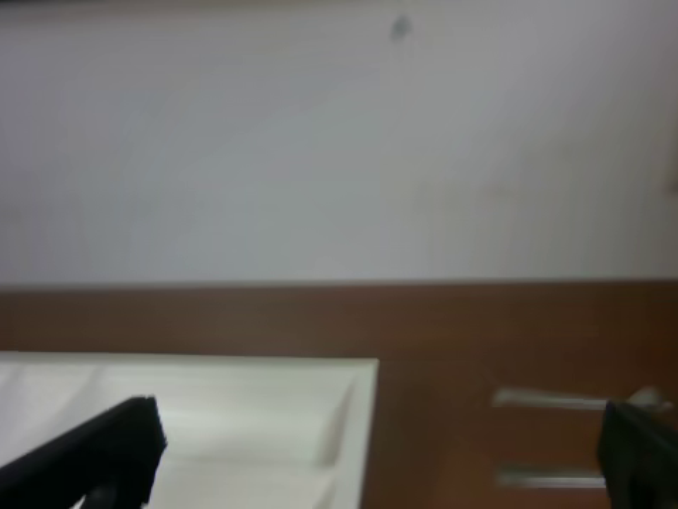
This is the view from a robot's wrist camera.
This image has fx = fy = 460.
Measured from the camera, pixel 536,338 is 0.50 metres away.
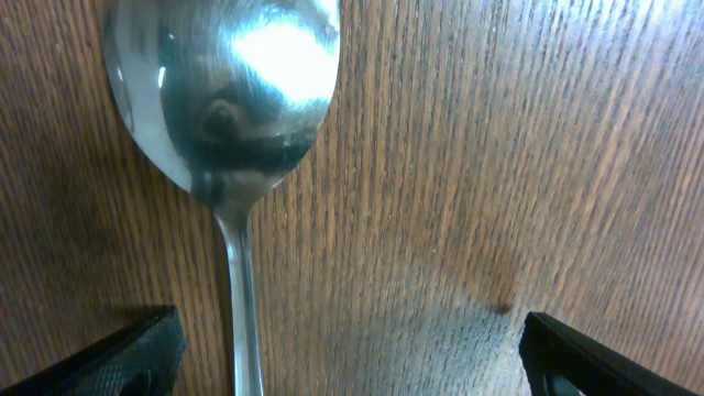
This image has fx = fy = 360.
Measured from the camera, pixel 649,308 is 0.10 metres away.
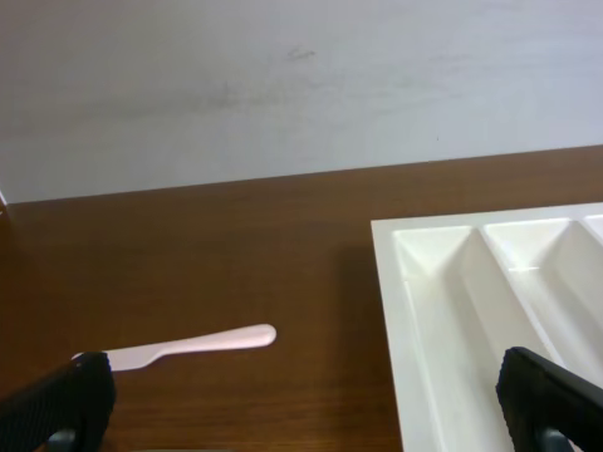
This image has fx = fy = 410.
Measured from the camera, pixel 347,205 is 0.51 metres away.
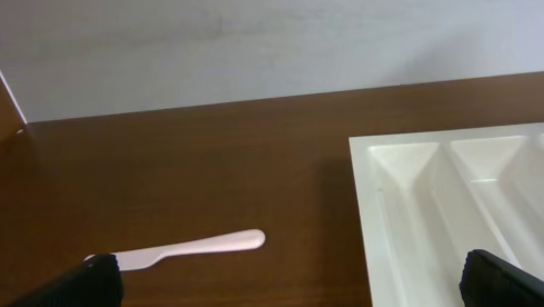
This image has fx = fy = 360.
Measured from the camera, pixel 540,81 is 0.52 metres away.
